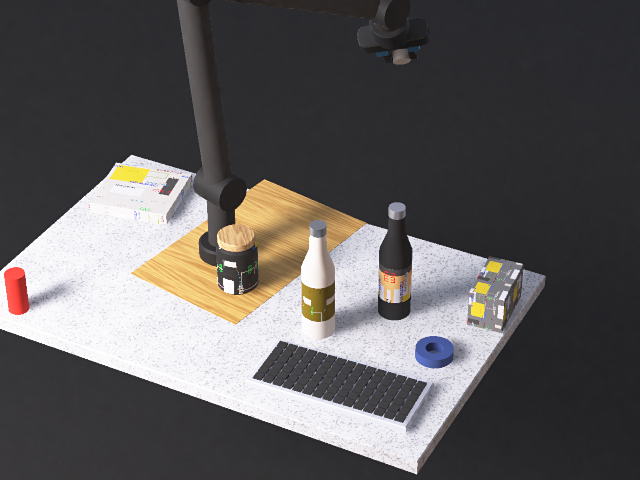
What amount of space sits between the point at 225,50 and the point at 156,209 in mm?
1956

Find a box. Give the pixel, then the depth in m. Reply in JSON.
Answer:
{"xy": [140, 193], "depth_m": 3.389}

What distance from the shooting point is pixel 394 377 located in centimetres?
293.4

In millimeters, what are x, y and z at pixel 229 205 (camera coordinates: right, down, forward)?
(-169, -64, 3150)

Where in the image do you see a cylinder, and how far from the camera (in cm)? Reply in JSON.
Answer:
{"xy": [16, 290], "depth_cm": 307.4}

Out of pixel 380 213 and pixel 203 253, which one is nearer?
pixel 203 253

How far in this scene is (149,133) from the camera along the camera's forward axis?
483.1 centimetres

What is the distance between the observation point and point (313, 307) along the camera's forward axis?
3006mm

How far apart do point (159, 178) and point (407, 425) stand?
0.877 m

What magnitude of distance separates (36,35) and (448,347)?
8.853 ft

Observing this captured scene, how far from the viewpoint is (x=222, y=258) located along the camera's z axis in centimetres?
310.8

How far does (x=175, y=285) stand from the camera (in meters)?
3.177

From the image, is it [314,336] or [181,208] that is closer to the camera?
[314,336]

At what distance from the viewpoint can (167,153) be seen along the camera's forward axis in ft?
15.565

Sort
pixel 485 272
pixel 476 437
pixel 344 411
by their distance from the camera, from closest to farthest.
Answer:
pixel 344 411
pixel 485 272
pixel 476 437

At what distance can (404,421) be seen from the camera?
284.5cm

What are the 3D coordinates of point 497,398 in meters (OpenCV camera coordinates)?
(0.409, 0.365, 3.889)

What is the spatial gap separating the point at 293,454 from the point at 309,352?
2.614 ft

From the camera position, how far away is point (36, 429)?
3805 mm
